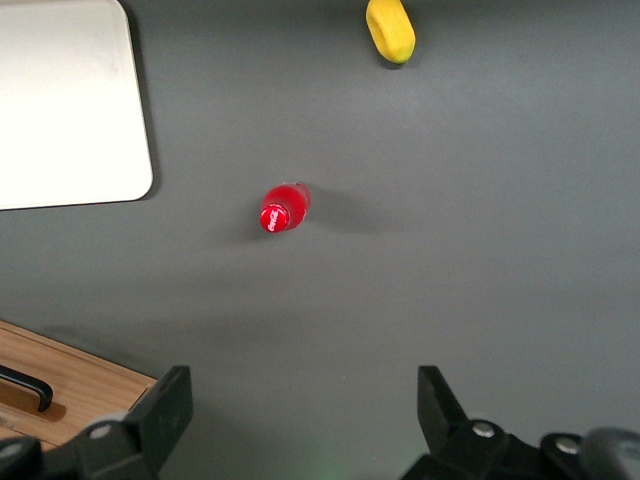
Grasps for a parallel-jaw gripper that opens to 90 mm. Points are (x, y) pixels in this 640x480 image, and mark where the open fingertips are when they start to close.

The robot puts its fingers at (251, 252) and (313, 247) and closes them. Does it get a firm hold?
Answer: No

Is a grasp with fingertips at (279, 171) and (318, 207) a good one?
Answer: No

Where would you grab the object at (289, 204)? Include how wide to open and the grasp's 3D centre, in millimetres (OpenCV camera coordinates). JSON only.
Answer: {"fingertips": [[262, 192], [304, 225]], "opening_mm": 60, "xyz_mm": [-47, -36, 443]}

